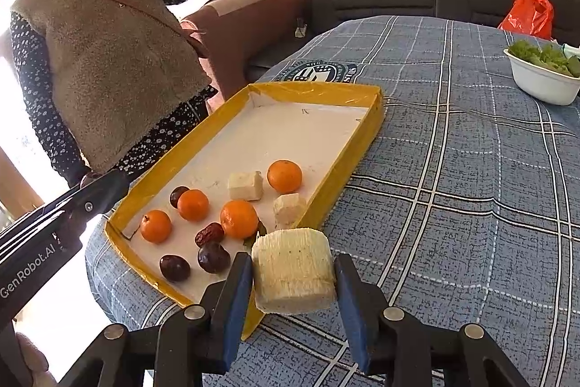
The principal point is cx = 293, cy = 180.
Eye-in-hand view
Prompt: Taking the camera as the origin, where is the red date? Express it as x, y, z in centimeters along x right, y down, z forward.
Response: (-7.7, 4.4, 25.3)

Prompt: With the camera at the origin and axes x right, y down, z forward, what are the coordinates of the pale ridged sugarcane chunk in centimeters?
Response: (0.1, 3.2, 10.4)

